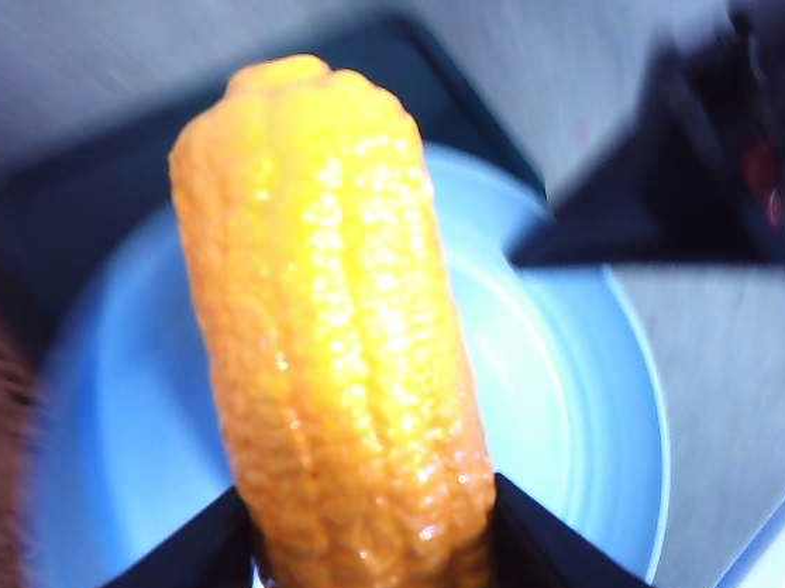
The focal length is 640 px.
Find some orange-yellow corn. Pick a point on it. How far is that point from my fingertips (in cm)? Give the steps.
Where the fingertips would meet: at (380, 493), depth ≈ 12.3 cm
Orange-yellow corn: at (303, 198), depth ≈ 8.6 cm
Forward = object depth − fingertip depth = 8.6 − 12.3 = -3.7 cm
Right of the fingertips ≈ -1.1 cm
Down from the fingertips ≈ -4.9 cm
Distance = √(forward² + right² + down²) = √((-3.7)² + (-1.1)² + (-4.9)²) = 6.2 cm
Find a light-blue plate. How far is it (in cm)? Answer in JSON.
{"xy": [134, 466], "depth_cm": 24.2}
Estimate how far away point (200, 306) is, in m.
0.10
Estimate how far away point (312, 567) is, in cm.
9.4
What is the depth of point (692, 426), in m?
0.38
